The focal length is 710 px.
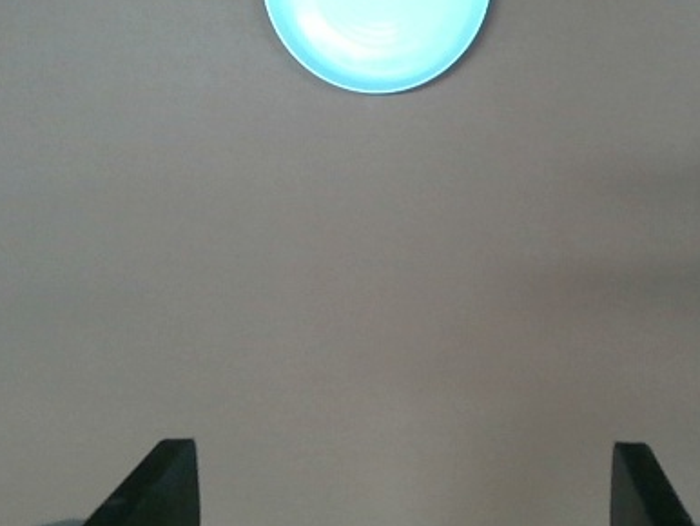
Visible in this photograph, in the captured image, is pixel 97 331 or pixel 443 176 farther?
pixel 97 331

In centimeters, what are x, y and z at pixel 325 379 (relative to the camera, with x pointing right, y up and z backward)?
(-2.0, -10.5, -65.3)

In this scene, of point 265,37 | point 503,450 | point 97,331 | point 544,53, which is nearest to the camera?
point 544,53

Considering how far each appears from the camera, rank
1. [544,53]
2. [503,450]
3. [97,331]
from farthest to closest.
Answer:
[97,331] > [503,450] > [544,53]

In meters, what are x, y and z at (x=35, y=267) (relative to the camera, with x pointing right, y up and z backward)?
(-0.280, -0.003, -0.676)

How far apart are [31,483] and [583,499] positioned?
52.2 cm

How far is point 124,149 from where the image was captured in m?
0.64

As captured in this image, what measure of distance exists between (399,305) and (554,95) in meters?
0.22

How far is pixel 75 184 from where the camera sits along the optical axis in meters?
0.65

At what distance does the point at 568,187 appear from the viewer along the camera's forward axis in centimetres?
57.4

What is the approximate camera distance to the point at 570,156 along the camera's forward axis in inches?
22.34

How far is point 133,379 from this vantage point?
2.249 feet

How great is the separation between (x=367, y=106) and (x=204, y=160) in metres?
0.15

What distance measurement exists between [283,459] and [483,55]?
408mm

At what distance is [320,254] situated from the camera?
2.054 ft

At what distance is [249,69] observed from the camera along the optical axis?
23.60 inches

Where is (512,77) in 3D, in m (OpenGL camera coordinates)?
(0.134, 0.154, -0.561)

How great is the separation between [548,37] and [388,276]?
0.24 meters

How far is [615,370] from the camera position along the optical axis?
23.74 inches

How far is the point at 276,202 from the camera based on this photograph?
62.2 cm

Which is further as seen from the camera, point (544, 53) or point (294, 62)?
point (294, 62)

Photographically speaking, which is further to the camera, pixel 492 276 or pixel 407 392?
pixel 407 392

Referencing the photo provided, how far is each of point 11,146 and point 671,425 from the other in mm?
634
